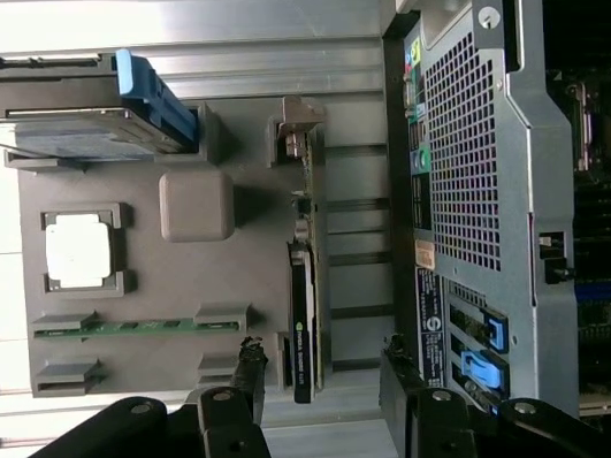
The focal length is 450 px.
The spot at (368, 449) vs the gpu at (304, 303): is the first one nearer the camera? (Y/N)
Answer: N.
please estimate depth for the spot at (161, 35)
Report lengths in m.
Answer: It's about 0.321 m away.
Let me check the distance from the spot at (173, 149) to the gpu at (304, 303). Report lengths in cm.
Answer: Straight line: 12.0 cm.
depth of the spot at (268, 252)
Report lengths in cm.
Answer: It's about 32.8 cm away.
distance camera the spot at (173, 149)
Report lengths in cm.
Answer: The depth is 27.0 cm.
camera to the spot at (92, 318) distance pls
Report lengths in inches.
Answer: 12.5 in from the camera.
